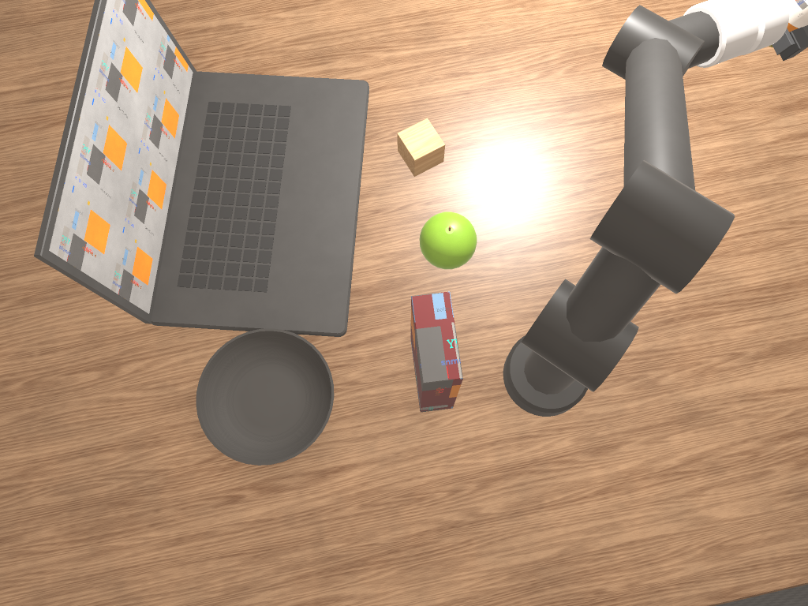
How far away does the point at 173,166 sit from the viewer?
0.924m

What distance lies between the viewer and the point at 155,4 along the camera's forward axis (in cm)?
103.2

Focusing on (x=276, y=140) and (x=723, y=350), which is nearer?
(x=723, y=350)

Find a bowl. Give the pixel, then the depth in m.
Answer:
[264, 397], 0.854 m

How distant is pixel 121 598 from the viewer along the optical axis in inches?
31.15

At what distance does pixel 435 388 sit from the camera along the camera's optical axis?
71.9 centimetres

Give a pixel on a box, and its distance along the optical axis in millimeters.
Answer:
(435, 351), 697 millimeters

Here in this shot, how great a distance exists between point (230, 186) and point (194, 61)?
211 mm

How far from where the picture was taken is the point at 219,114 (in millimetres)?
963

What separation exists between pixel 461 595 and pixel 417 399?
221mm

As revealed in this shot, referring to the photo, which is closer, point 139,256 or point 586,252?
point 139,256

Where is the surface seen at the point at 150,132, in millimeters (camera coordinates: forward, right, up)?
(862, -303, 204)

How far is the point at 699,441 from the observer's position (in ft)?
2.753

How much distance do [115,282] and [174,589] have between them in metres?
0.344

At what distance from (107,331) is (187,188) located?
205 mm

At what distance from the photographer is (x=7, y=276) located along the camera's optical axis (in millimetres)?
907

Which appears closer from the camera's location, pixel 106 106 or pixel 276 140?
pixel 106 106

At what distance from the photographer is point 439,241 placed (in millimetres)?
852

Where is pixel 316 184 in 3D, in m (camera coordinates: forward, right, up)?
(0.930, -0.113, 0.153)
